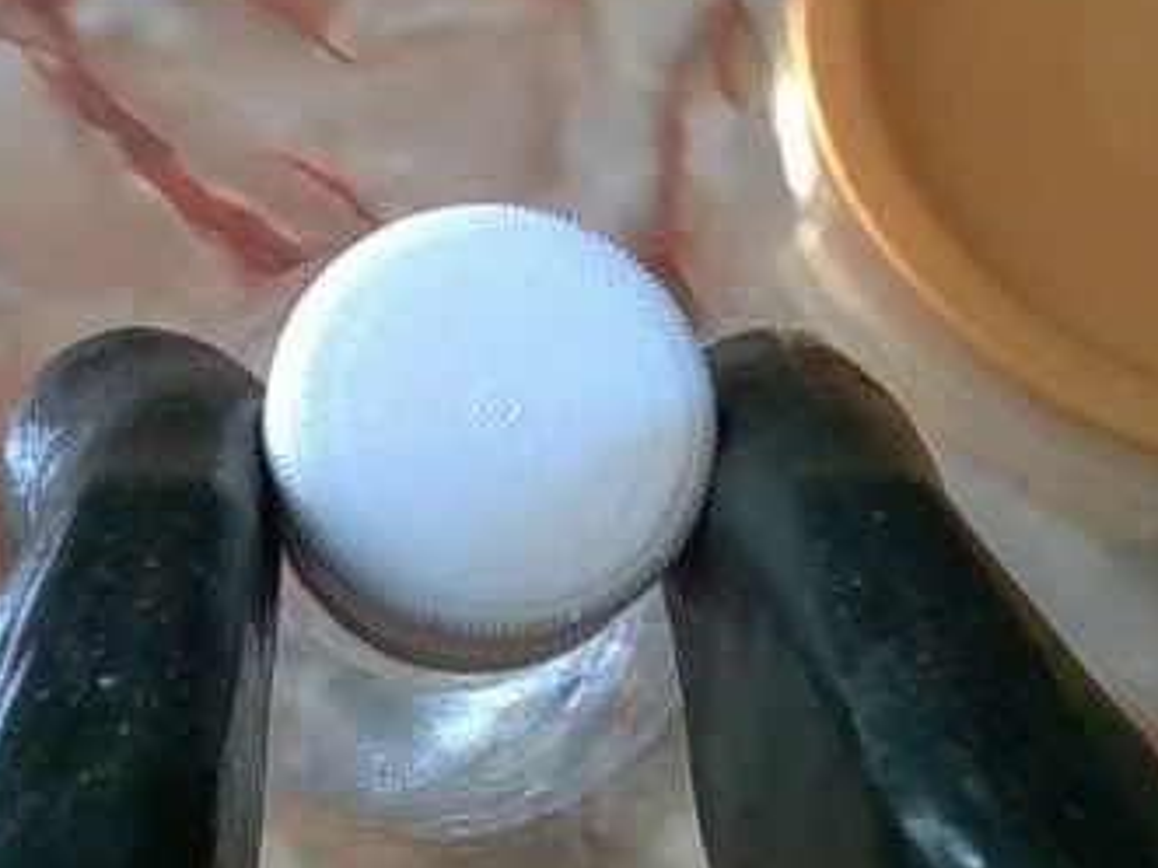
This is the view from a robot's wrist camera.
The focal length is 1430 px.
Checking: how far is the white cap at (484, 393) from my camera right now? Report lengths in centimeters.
I'd estimate 8.7 cm.
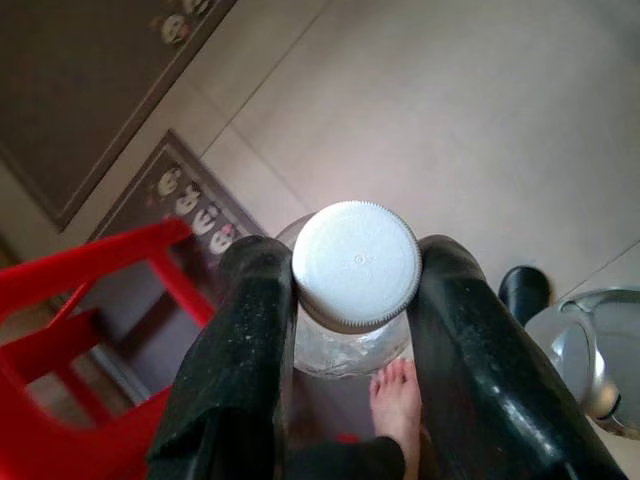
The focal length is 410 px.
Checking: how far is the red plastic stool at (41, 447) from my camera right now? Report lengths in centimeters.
I'd estimate 39.3 cm.
